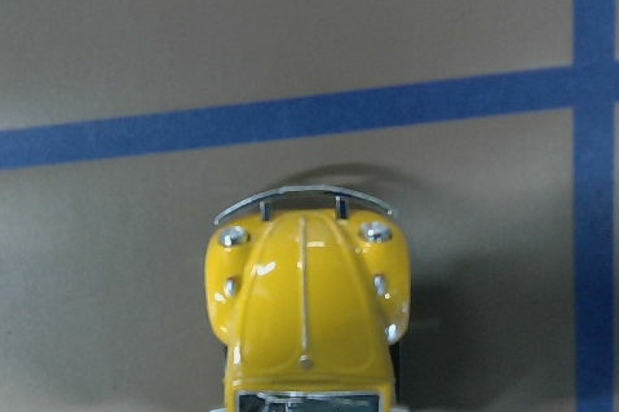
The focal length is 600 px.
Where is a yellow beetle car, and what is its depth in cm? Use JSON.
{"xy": [306, 277], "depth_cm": 13.2}
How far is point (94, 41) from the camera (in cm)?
15.3
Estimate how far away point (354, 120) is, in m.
0.153
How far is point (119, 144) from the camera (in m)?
0.158
